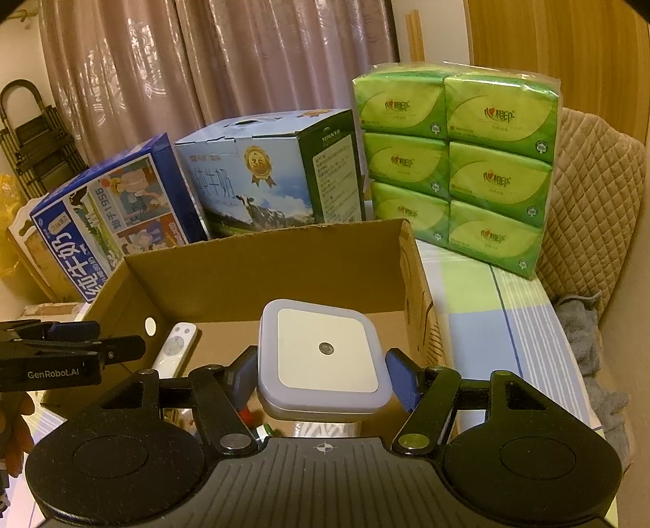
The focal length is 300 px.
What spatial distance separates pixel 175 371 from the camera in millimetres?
324

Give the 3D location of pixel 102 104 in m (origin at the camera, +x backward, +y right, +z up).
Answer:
(-1.090, -1.185, 0.945)

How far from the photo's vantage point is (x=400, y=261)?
273 mm

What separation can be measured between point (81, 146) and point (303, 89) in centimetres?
139.7

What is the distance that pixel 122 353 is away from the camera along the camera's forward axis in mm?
175

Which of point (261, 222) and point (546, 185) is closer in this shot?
point (546, 185)

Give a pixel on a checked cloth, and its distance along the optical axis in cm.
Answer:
(488,317), 32.3 cm

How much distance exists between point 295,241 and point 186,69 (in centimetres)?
129.0

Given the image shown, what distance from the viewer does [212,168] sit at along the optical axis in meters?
0.410

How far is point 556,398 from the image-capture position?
0.746ft

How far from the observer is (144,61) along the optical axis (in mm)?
967

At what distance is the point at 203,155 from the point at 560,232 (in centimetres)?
65.8

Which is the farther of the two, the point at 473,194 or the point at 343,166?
the point at 343,166

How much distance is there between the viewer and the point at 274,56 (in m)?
1.010

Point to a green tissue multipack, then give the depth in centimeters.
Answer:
(455,163), 32.6 centimeters

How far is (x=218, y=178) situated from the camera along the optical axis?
0.417 meters

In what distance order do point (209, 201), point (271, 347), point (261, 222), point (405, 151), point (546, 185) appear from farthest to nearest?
point (209, 201)
point (261, 222)
point (405, 151)
point (546, 185)
point (271, 347)

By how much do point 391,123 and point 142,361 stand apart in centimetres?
44.1

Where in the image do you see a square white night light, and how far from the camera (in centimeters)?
(325, 358), 12.6 centimeters

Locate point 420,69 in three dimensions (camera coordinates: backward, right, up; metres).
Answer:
(-0.296, 0.120, 0.263)
